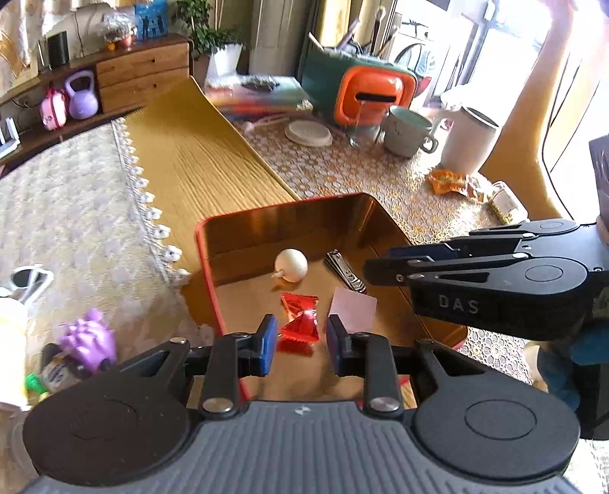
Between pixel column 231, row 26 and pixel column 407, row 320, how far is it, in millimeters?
approx. 1780 mm
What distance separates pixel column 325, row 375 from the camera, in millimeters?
approx. 229 mm
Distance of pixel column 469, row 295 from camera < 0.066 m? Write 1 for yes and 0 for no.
0
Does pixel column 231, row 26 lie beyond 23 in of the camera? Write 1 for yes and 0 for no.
1
